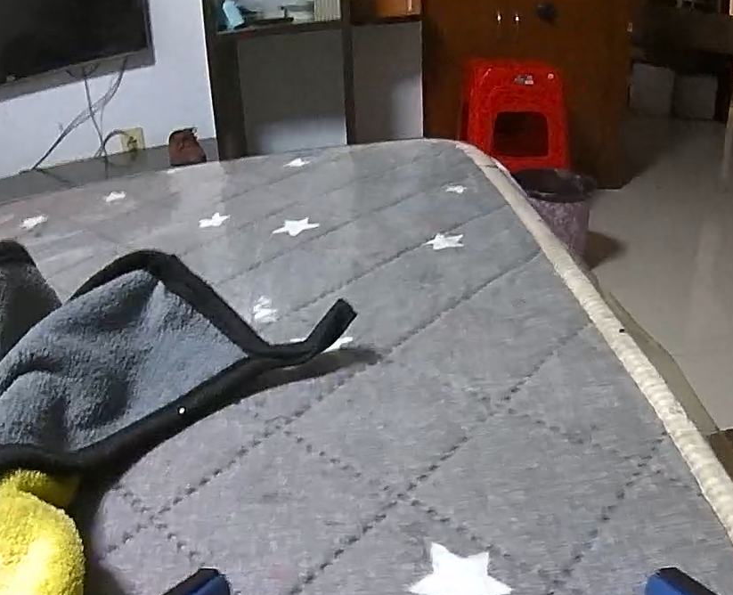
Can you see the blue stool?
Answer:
no
Camera distance of the red stool in centimetres? Digits only.
Answer:
196.1
